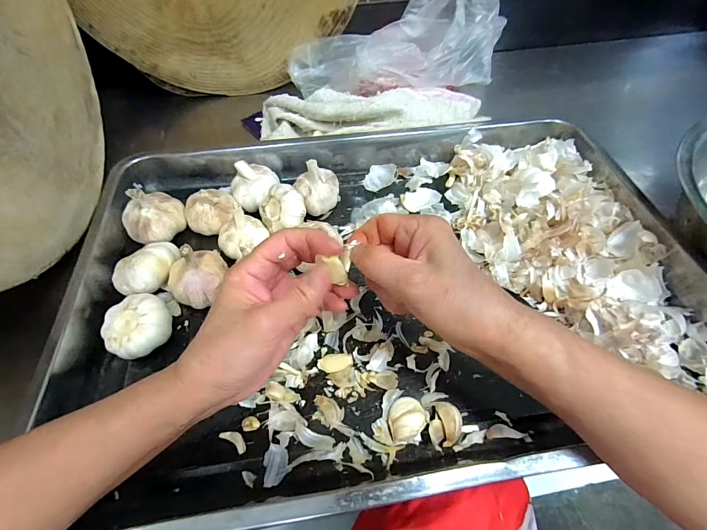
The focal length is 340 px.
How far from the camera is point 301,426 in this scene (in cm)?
28.2

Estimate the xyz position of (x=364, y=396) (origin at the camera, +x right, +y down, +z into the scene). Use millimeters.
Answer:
(10, 117, 303)

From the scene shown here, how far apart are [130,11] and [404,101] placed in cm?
39.0

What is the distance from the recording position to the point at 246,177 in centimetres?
40.0

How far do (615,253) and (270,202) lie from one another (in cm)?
37.4

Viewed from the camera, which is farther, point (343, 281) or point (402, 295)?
point (343, 281)

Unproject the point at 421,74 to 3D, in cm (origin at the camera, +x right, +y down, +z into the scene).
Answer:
(9.5, -26.9, 47.9)

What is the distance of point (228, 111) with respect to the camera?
1.932 ft

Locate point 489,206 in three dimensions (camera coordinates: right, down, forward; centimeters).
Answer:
(16.1, -6.9, 40.3)

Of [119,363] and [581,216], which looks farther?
[581,216]

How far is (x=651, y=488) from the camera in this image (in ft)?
0.644

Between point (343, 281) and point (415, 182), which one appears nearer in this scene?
point (343, 281)

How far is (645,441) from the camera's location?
189mm

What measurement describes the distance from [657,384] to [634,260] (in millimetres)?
194

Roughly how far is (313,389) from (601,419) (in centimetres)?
21.2

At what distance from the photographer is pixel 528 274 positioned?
0.358m

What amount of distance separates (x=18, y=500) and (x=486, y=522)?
39.9cm

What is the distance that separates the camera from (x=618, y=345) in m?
0.307

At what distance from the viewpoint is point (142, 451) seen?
0.675 ft

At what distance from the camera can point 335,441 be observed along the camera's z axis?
0.277m

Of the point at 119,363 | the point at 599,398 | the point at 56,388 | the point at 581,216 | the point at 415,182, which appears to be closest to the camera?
the point at 599,398

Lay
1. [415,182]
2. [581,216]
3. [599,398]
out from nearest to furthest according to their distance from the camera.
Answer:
[599,398], [581,216], [415,182]

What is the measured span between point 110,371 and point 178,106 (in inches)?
18.24
